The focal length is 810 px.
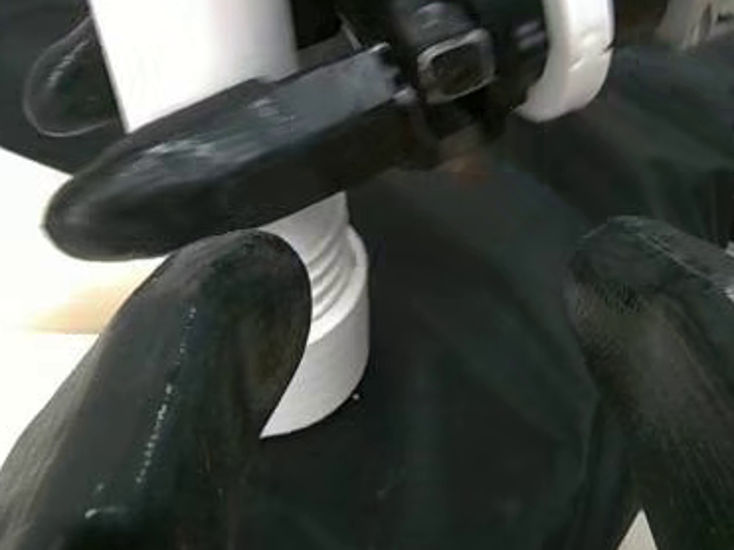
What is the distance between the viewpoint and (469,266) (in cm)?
30.5

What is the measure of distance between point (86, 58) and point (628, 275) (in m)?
0.149

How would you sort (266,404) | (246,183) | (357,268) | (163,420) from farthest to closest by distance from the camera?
(357,268)
(246,183)
(266,404)
(163,420)

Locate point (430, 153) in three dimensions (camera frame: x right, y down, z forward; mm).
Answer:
(12, -23, 153)

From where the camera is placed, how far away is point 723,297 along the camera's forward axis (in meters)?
0.072

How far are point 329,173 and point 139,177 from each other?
1.32 inches

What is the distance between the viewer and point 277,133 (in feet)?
0.454

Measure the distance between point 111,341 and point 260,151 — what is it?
7.1 cm

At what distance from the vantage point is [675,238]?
3.39 inches

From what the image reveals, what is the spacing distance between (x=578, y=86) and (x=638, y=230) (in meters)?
0.069

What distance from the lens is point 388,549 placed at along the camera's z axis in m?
0.240

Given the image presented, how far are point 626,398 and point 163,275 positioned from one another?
51 mm

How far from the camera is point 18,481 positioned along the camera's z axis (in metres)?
0.063

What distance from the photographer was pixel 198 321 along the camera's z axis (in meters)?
0.074

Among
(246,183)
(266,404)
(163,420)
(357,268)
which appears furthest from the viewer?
(357,268)

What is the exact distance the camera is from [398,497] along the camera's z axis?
249mm

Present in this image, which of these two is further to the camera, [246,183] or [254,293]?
[246,183]

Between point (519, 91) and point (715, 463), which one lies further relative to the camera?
point (519, 91)

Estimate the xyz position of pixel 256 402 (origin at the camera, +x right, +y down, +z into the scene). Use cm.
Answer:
(-1.2, 1.3, 8.5)

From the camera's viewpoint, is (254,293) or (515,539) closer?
(254,293)

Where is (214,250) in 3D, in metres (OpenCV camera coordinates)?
(-0.017, -0.003, 0.090)

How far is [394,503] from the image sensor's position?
248 millimetres
